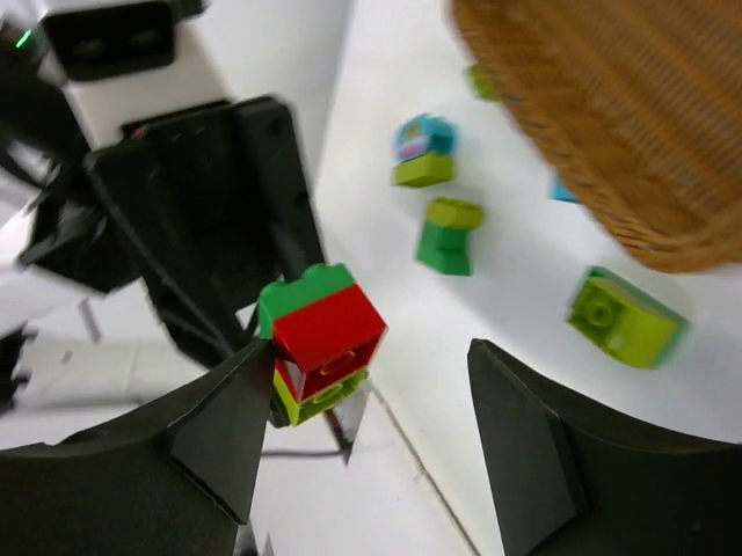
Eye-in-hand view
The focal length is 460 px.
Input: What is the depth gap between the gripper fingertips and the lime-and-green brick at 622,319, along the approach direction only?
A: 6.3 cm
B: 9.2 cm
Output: A: 6.3 cm
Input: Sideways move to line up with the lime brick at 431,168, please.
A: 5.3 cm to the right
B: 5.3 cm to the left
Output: A: 5.3 cm to the right
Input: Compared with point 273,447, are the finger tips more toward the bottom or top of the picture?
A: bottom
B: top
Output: B: top
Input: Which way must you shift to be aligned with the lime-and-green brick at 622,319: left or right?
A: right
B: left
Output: A: right
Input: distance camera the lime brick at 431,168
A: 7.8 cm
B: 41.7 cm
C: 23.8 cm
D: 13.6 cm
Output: B: 41.7 cm
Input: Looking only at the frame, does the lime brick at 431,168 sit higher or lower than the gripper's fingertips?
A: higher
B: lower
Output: A: higher
